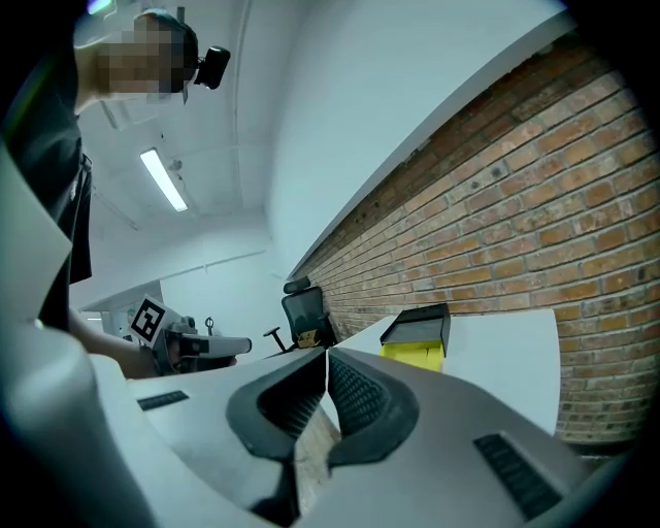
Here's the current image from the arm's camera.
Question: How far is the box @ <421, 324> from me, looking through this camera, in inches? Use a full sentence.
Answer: The camera is separated from the box @ <421, 324> by 19.4in.

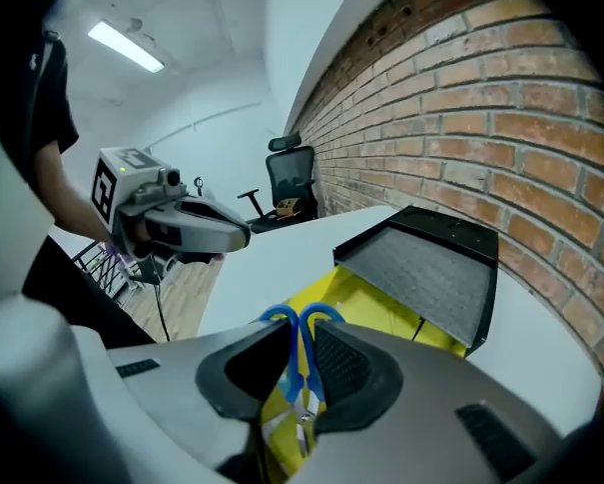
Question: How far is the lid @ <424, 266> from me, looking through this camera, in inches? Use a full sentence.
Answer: The camera is separated from the lid @ <424, 266> by 6.7in.

